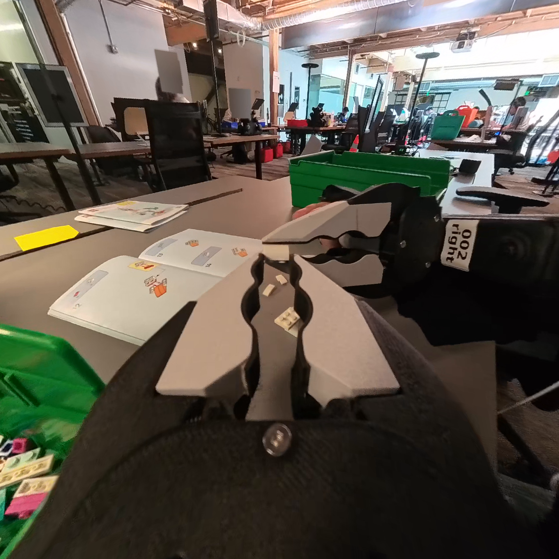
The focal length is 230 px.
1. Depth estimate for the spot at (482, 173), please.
1191 millimetres
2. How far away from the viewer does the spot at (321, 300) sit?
96 millimetres
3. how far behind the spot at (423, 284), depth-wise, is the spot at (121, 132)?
1906 millimetres
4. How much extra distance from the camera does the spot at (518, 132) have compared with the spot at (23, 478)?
2891 millimetres
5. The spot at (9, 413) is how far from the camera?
134 millimetres
